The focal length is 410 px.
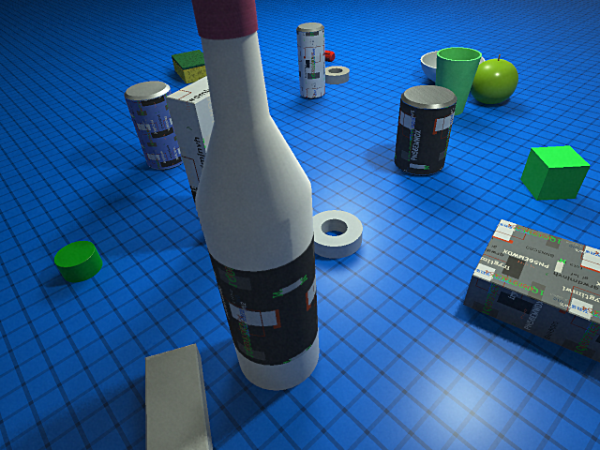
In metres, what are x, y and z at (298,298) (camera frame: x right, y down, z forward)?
(-0.001, 0.053, 0.293)

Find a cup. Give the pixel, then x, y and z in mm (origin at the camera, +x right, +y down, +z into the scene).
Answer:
[457, 72], at (265, -256, 686)

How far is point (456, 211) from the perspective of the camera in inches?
20.98

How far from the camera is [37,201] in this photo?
23.90 inches

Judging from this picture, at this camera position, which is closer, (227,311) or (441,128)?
(227,311)

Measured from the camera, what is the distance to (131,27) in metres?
1.38

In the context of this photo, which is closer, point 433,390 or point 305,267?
point 305,267

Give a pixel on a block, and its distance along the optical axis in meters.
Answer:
(554, 172), 0.513 meters

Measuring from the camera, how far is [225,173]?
0.23 meters

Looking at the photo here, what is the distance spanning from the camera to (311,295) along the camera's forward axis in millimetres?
310

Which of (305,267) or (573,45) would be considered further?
(573,45)

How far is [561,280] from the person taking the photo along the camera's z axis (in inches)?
14.82

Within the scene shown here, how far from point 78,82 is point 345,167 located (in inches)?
29.60

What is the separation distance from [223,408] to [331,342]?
11.3 cm

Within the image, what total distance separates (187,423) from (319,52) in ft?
2.23

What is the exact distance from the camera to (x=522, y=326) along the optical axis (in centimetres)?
38.8

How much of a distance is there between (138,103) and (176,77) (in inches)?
17.60

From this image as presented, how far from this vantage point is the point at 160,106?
1.941ft

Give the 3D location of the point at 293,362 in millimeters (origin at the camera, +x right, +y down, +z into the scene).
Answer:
(-5, 113, 337)
